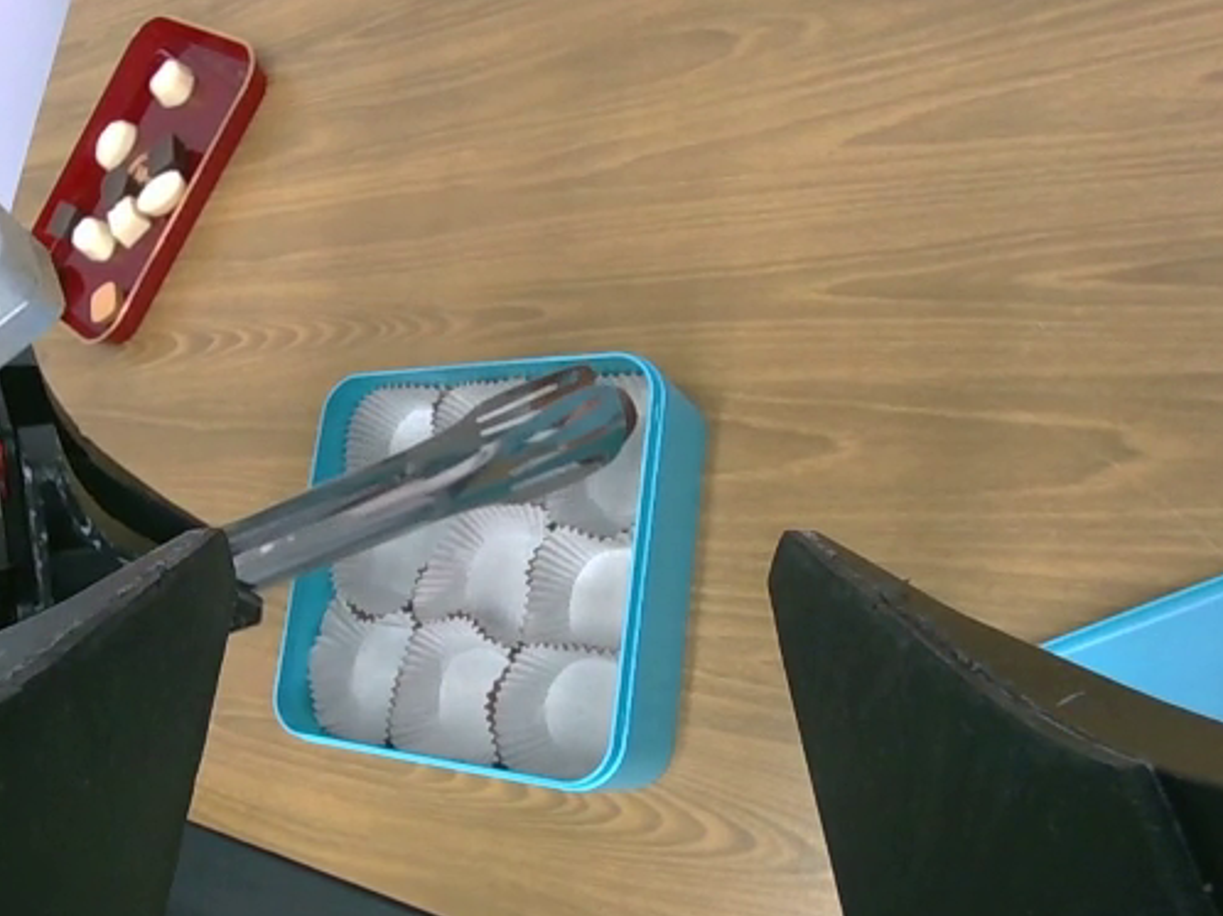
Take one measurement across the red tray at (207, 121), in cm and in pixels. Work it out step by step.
Actual size ≈ 23.8 cm
Edges: (65, 316), (214, 36)
Size in pixels = √((214 - 65)² + (316 - 36)²) = 317 px
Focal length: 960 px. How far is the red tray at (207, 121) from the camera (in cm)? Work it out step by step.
Distance from the camera = focal length × actual size / size in pixels = 960 × 23.8 / 317 = 72.1 cm
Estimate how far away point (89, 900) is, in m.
0.108
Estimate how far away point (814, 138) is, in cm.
44.8
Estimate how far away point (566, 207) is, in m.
0.514
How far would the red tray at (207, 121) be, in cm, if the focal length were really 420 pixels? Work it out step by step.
Distance from the camera = focal length × actual size / size in pixels = 420 × 23.8 / 317 = 31.5 cm
